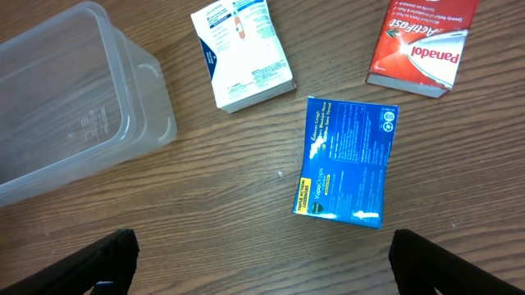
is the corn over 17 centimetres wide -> not in frame
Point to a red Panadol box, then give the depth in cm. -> (422, 44), 23.3 centimetres
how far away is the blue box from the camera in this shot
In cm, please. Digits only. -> 23.8
